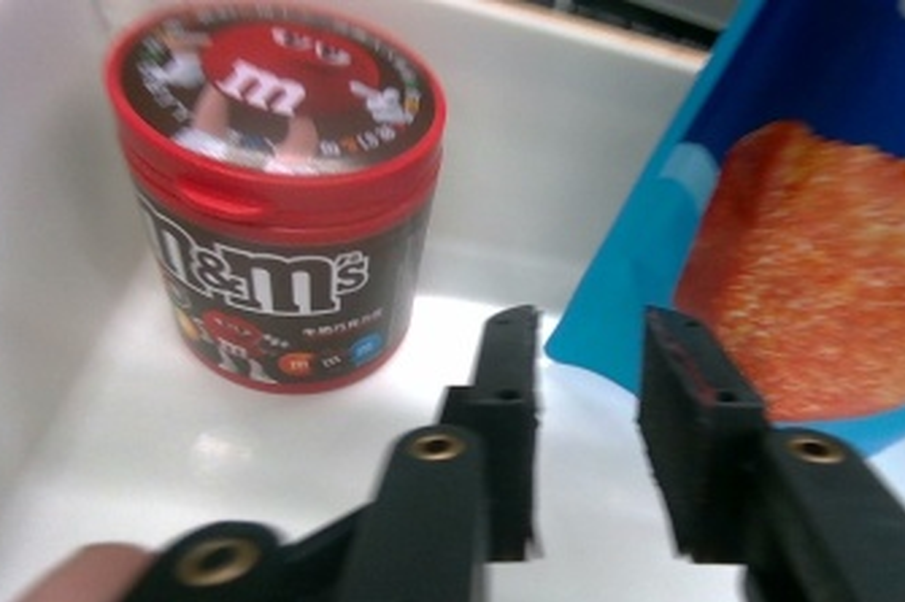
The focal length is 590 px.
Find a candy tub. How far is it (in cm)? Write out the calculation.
Position in the image: (276, 203)
Opposite edges: (139, 198), (430, 198)
Size in pixels = 430 − 139 = 291 px
Actual size ≈ 5.6 cm
Depth = focal length × actual size / size in pixels = 590 × 5.6 / 291 = 11.4 cm
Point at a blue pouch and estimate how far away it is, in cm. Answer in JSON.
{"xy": [892, 203], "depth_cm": 11.0}
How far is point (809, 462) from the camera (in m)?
0.065
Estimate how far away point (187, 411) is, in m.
0.145
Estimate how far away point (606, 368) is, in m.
0.183
